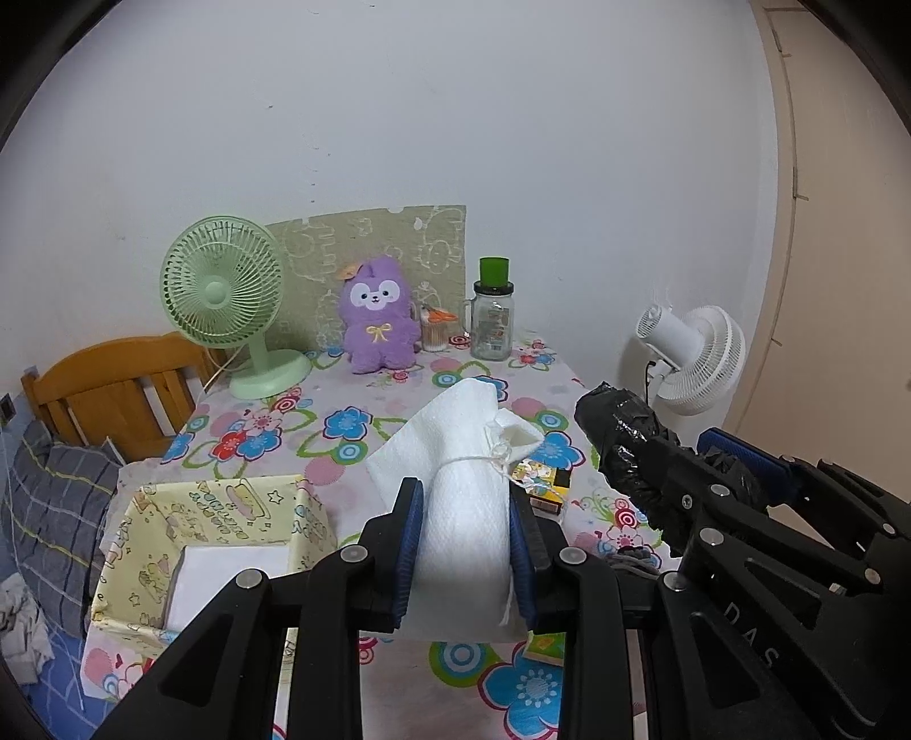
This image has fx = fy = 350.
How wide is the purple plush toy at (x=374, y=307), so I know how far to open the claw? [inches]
About 5.0 inches.
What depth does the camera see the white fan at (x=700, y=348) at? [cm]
About 68.2 centimetres.
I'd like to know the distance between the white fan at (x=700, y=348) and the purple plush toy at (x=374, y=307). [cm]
About 72.8 centimetres.
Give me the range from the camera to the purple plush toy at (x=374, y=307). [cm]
About 60.2 centimetres.
